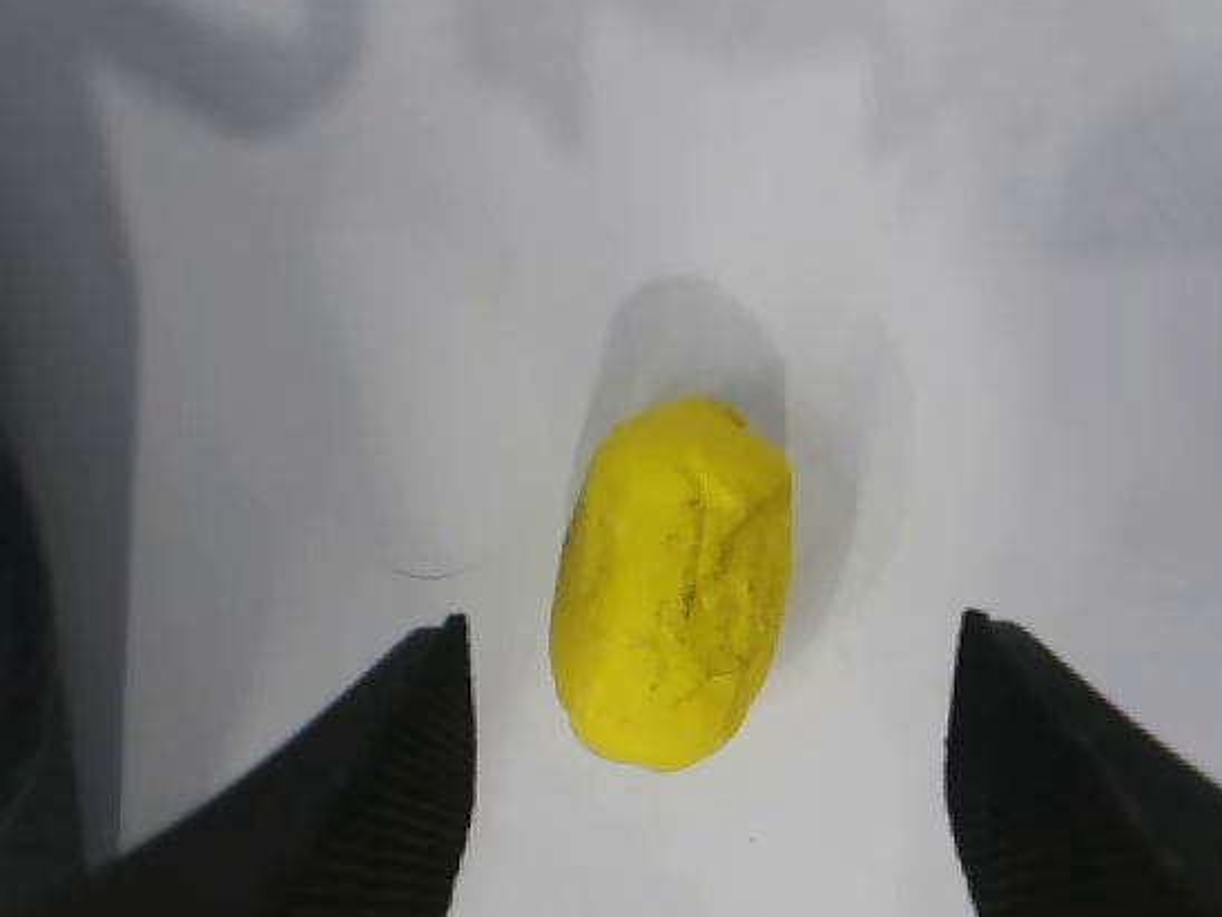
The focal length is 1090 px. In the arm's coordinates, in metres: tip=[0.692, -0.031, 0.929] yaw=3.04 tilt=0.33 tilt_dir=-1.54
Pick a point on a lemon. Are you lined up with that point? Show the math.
Lemon: pixel (674, 578)
Spot straight below the gripper: (719, 575)
Offset right in the image ≈ -0.007 m
Offset up in the image ≈ 0.000 m
Image right, in the arm's axes = (cos(yaw), sin(yaw)) = (cos(3.04), sin(3.04)) = (-0.995, 0.101)
Image up, in the arm's axes = (-sin(yaw), cos(yaw)) = (-0.101, -0.995)
Move = offset right * image right + offset up * image up = -0.007 * (-0.995, 0.101) + 0.000 * (-0.101, -0.995) = (0.007, -0.001) m
New position = tip + move = (0.692, -0.031) + (0.007, -0.001) = (0.699, -0.032) m
Distance to move = sqrt(0.007^2 + (-0.001)^2) = 0.007 m
Lined up (within 0.02 m)? 0.007 < 0.02, so yes
